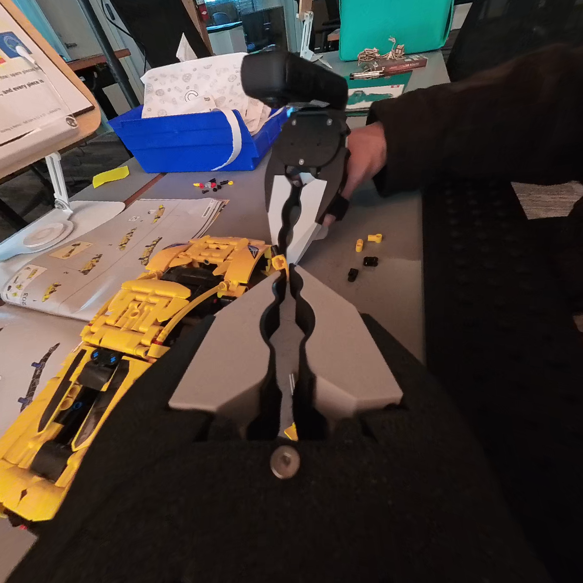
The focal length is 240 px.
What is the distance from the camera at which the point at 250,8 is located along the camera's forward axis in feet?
14.938

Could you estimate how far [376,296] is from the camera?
0.801 ft

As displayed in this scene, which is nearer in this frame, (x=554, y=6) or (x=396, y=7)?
(x=554, y=6)

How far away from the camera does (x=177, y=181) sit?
0.496 m

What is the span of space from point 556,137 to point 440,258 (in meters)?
0.174

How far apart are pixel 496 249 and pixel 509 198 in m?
0.098

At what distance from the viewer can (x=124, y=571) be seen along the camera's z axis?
0.122 feet

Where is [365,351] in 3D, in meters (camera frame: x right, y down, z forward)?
(0.024, 0.020, 0.080)

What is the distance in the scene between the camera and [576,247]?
0.208 metres

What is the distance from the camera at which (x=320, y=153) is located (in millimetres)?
237

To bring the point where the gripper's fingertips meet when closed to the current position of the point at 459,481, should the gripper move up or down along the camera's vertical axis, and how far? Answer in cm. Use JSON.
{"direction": "down", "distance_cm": 5.4}

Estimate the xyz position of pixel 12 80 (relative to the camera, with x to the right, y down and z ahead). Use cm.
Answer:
(-34.5, -26.1, 30.3)

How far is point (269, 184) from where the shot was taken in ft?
0.893

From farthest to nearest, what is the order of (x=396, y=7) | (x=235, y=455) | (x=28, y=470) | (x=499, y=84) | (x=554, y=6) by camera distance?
1. (x=396, y=7)
2. (x=554, y=6)
3. (x=499, y=84)
4. (x=28, y=470)
5. (x=235, y=455)

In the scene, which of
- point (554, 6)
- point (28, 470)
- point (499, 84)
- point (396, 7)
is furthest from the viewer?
point (396, 7)

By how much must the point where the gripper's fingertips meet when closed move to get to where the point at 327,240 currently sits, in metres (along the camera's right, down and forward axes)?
(0.045, -0.051, 0.158)

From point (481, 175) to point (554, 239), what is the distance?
0.378 ft

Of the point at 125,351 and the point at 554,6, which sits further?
the point at 554,6

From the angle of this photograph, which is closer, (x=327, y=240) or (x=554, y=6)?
(x=327, y=240)

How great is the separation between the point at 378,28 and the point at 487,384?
134.3 cm

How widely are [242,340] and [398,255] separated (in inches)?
9.56

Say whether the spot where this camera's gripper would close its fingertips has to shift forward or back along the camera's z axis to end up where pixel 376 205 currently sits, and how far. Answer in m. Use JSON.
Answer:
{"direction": "forward", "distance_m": 0.190}

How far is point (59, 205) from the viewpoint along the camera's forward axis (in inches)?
17.22

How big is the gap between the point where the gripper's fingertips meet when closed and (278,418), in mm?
115

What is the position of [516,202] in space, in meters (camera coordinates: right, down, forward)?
(0.254, -0.100, 0.275)

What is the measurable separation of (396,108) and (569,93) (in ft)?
0.501

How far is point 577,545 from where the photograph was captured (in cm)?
11.3
